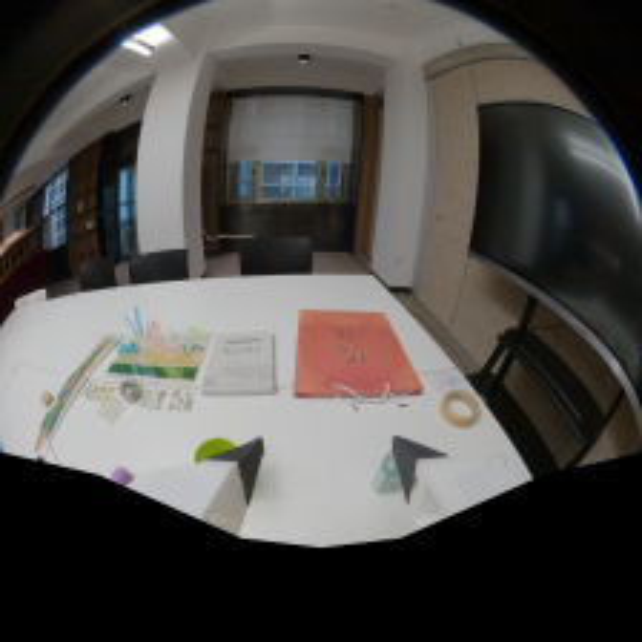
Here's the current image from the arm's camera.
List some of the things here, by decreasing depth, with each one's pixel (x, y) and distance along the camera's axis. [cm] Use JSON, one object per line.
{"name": "black chair", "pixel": [259, 256], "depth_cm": 158.1}
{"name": "black chair", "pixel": [167, 265], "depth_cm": 134.4}
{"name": "orange paper folder", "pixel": [362, 353], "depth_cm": 64.6}
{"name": "white book", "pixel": [239, 362], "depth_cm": 58.7}
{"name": "colorful pop-up card", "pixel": [153, 351], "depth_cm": 57.3}
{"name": "green round object", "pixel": [216, 445], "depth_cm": 32.2}

